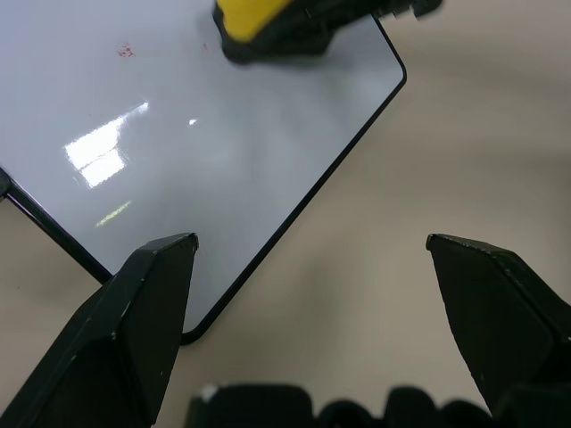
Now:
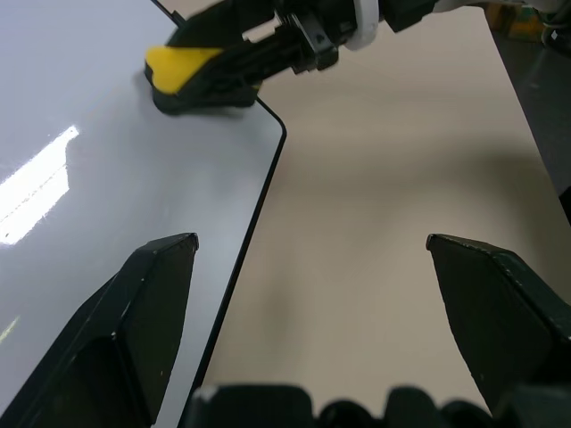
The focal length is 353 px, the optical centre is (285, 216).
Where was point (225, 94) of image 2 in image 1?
moved
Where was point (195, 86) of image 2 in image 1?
moved
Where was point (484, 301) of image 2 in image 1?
on the gripper
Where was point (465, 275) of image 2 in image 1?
on the gripper
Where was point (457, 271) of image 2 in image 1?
on the gripper
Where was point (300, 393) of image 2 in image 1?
on the gripper
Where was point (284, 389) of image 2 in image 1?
on the gripper
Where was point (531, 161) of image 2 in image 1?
out of view
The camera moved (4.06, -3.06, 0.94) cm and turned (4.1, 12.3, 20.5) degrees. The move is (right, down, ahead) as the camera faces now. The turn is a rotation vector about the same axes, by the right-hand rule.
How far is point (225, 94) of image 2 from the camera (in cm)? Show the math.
Same point in image 1: it moved, so can't triangulate
Depth ≈ 20.1 cm
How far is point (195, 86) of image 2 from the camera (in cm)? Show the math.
Same point in image 1: it moved, so can't triangulate
Depth ≈ 19.2 cm
